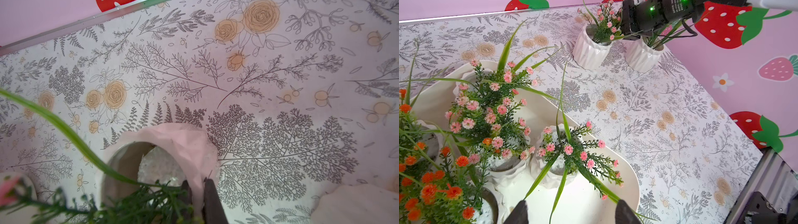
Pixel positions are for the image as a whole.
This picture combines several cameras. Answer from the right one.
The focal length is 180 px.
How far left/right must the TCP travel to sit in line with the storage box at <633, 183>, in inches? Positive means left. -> -3.9
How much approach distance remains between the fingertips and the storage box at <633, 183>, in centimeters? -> 14.7
